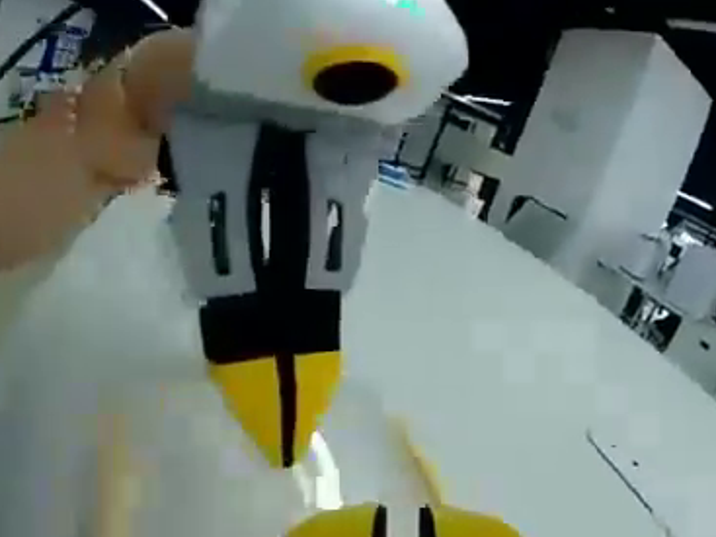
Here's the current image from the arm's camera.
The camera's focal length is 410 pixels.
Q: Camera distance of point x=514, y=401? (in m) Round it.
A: 0.38 metres or so.
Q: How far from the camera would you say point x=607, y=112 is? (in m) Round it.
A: 2.38 metres, roughly.
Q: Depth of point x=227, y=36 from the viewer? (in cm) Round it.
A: It's 8 centimetres away.
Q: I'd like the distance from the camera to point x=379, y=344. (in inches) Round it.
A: 16 inches.
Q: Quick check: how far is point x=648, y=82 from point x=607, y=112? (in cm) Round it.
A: I get 42 centimetres.
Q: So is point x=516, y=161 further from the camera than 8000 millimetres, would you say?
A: no
